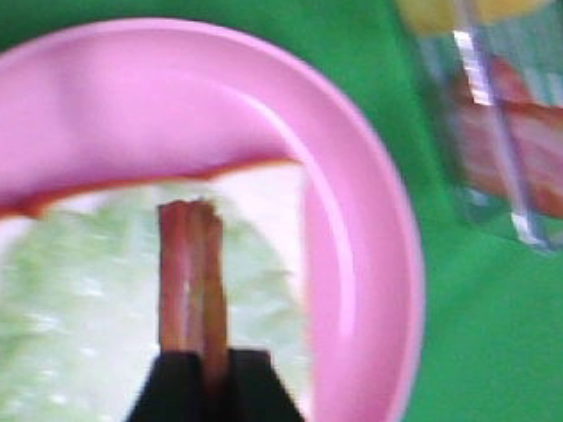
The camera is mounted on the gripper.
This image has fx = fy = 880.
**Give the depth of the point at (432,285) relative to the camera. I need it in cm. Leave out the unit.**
37.7

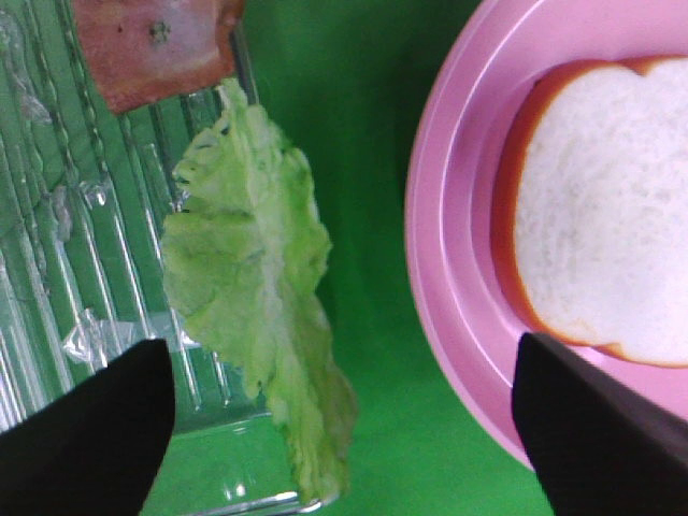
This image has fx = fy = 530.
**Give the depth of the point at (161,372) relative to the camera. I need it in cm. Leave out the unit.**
11.3

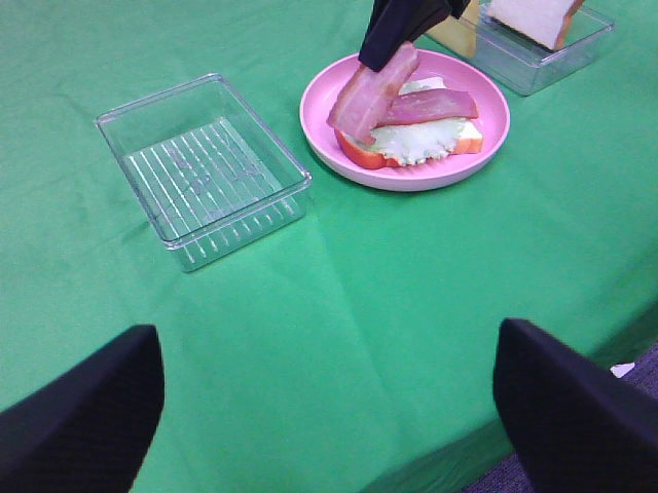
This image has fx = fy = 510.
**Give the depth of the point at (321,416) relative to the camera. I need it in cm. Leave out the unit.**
35.1

